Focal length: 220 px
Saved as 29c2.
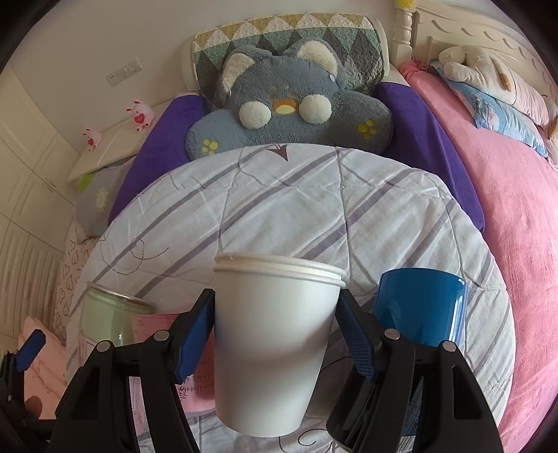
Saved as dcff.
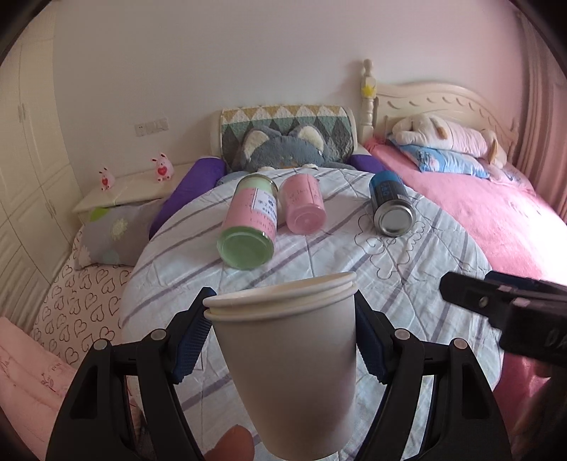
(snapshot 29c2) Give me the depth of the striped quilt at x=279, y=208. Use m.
Looks like 0.188 metres.

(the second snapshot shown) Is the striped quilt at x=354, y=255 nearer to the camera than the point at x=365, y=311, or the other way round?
The point at x=365, y=311, by the look of it.

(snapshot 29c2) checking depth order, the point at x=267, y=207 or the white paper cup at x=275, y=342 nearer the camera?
The white paper cup at x=275, y=342, by the look of it.

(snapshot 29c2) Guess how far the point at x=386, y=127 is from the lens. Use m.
About 0.463 metres.

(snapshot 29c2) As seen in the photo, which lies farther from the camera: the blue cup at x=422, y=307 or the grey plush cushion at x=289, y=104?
It's the grey plush cushion.

